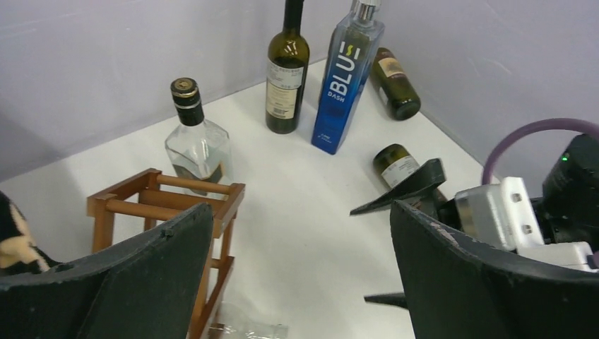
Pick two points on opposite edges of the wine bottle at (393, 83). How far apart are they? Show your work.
Actual size ≈ 7.2 cm
Edges: (378, 92), (406, 76)
Size in pixels = sqrt((406 - 378)^2 + (92 - 76)^2) = 32 px
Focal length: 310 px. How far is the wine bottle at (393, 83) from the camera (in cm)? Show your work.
Distance from the camera = focal length * actual size / size in pixels = 310 * 7.2 / 32 = 69.8 cm
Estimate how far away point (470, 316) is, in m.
0.078
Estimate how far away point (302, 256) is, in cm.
52.2
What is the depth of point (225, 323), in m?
0.451
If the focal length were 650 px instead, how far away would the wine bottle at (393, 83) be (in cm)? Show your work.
Distance from the camera = focal length * actual size / size in pixels = 650 * 7.2 / 32 = 146.2 cm
